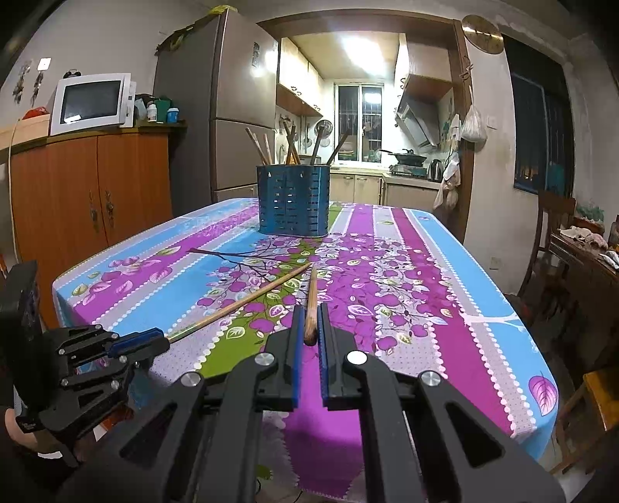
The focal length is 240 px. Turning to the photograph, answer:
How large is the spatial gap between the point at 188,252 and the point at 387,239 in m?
0.38

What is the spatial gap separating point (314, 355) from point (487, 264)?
1.75m

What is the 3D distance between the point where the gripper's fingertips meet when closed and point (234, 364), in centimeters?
9.1

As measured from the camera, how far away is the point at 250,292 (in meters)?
0.27

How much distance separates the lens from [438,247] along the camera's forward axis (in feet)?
1.40

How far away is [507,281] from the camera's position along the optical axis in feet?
4.50

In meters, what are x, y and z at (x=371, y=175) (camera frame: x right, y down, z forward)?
(0.822, -1.086, 3.020)

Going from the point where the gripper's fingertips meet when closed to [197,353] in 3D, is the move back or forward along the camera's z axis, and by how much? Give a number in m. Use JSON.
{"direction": "forward", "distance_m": 0.049}

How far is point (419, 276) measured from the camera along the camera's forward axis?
315mm

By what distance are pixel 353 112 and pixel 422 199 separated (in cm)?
244.1

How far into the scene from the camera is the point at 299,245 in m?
0.42

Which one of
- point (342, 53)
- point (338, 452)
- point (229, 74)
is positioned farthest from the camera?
point (342, 53)

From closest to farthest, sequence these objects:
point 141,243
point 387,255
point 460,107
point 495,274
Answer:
point 387,255 → point 141,243 → point 460,107 → point 495,274

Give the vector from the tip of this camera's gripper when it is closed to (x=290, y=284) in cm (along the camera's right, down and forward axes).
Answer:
(-2.6, -0.1, 16.4)

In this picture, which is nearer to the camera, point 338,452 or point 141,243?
point 338,452

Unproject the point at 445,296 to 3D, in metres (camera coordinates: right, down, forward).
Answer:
(0.171, 0.052, 0.263)

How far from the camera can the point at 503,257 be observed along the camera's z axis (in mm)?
1322

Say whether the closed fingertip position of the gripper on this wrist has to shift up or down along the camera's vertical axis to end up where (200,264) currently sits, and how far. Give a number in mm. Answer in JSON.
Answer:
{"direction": "up", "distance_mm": 24}

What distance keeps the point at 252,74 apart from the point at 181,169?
0.66m

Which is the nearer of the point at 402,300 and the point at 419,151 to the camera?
the point at 402,300

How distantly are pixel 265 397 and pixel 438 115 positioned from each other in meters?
2.60

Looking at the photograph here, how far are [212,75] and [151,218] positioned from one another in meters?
0.74

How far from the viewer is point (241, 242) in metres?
0.44

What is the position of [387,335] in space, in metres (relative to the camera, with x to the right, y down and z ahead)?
(0.072, 0.074, 0.207)

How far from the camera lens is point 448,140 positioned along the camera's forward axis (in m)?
1.62

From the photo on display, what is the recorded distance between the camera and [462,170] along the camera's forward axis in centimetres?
126.8

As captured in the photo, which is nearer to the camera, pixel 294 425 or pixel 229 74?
pixel 294 425
